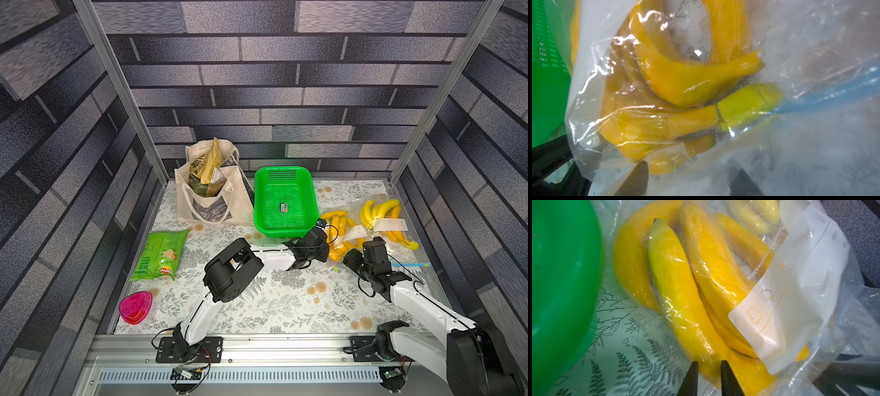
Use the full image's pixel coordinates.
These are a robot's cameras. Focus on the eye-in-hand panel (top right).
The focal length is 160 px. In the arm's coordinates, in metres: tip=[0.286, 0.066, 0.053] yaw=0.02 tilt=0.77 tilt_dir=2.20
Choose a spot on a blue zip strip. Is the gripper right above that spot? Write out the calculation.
Blue zip strip: pixel (845, 87)
Where the gripper would land: (707, 153)
Gap right in the picture: about 0.089 m
Gap up in the picture: about 0.047 m
Picture right, in the arm's axes = (cos(yaw), sin(yaw)) = (cos(0.02), sin(0.02)) = (1.000, 0.020)
Picture up, in the arm's axes = (-sin(yaw), cos(yaw)) = (-0.020, 1.000)
Move = gap right * picture right + gap up * picture up = 0.089 * (1.000, 0.020) + 0.047 * (-0.020, 1.000) = (0.088, 0.049) m
Target = tip + move = (0.286, 0.066) + (0.088, 0.049) = (0.374, 0.115) m
Length of the move = sqrt(0.088^2 + 0.049^2) = 0.101 m
Lined up (within 0.02 m)? 0.101 >= 0.02, so no
